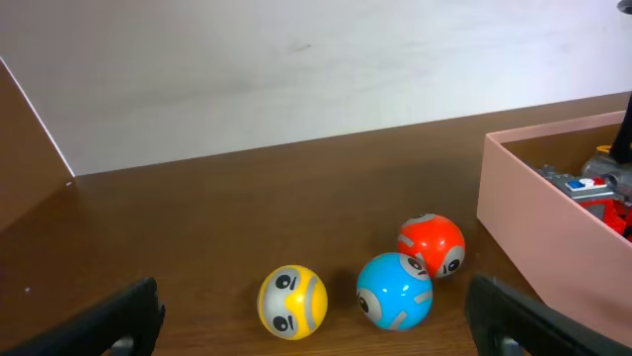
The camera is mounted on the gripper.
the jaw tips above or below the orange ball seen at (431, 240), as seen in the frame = below
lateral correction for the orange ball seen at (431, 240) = right
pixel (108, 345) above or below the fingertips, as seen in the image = below
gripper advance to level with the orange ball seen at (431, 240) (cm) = 15.1
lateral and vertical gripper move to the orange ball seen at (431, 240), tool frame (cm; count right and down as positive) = 9.7, 9.5
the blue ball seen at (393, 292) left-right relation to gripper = right
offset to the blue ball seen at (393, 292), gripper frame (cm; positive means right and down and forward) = 5.6, 10.4, 10.2
